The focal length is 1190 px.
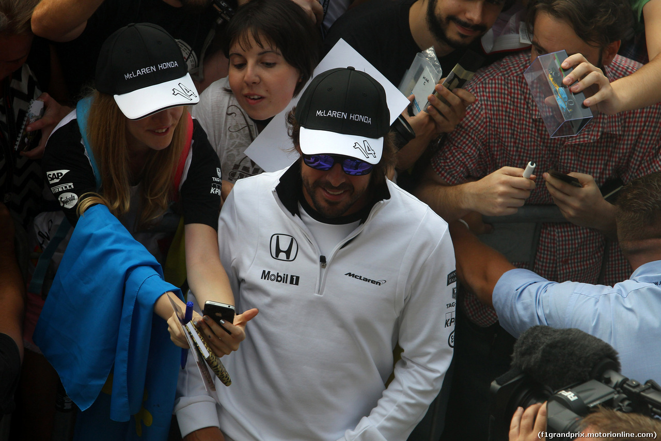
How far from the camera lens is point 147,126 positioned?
15.6 ft

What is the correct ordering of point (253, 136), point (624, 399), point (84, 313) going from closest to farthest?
point (624, 399), point (84, 313), point (253, 136)

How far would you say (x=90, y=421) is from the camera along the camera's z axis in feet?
16.1

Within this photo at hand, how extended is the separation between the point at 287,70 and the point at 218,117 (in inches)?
17.8

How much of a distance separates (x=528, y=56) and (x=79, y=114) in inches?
103

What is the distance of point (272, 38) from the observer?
19.1 feet

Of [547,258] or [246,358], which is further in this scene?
[547,258]

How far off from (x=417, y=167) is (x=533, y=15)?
3.54ft

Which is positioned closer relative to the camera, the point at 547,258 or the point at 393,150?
the point at 393,150

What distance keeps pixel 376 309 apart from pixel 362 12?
217 cm

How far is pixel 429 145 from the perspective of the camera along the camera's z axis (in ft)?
21.0

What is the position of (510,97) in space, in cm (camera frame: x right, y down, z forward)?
(95, -65, 624)

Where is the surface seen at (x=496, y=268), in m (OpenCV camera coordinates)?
(0.82, 0.24, 5.88)

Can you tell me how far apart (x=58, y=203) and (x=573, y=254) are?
2.80m

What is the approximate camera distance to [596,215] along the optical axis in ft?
19.3

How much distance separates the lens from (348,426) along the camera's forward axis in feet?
16.8

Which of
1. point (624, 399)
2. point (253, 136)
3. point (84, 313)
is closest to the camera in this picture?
point (624, 399)

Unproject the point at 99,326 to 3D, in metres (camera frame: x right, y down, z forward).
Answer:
(-0.87, 0.40, 4.46)

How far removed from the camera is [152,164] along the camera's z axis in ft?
16.5

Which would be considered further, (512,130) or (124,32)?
(512,130)

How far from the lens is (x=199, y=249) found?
5012mm

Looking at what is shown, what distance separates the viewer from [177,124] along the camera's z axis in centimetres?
502

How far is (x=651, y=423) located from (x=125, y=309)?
77.4 inches
